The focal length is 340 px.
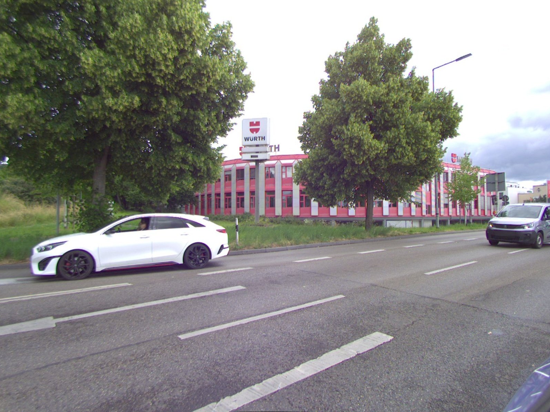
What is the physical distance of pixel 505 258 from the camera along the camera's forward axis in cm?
995

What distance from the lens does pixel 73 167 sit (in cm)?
1195

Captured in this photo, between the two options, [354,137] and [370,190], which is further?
[370,190]

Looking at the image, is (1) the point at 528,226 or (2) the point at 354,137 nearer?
(1) the point at 528,226

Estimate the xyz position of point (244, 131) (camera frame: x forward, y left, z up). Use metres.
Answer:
(27.17, 2.40, 5.71)

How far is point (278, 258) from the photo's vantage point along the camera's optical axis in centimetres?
1035

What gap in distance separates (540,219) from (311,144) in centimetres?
1269

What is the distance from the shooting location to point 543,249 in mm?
12556

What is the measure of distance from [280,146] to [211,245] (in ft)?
113

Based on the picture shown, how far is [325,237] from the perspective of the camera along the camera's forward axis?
15339 millimetres

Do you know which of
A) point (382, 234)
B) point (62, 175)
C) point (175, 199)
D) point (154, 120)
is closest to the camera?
point (154, 120)

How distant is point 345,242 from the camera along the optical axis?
15.6 metres

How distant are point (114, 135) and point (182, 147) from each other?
2.43 meters

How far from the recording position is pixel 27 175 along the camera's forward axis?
11.6 m

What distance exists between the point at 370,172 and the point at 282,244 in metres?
7.45

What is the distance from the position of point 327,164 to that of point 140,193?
9.98 metres

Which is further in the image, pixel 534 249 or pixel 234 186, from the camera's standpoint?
pixel 234 186

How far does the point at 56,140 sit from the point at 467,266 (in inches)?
494

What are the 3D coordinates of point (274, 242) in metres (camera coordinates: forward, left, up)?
(13.58, 0.02, -1.38)

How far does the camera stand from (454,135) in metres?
19.3

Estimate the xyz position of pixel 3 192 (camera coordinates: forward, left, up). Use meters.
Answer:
(32.39, 26.00, 1.23)

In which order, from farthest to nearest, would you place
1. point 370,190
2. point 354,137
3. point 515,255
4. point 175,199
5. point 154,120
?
1. point 175,199
2. point 370,190
3. point 354,137
4. point 515,255
5. point 154,120

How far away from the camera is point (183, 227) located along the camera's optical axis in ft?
28.0
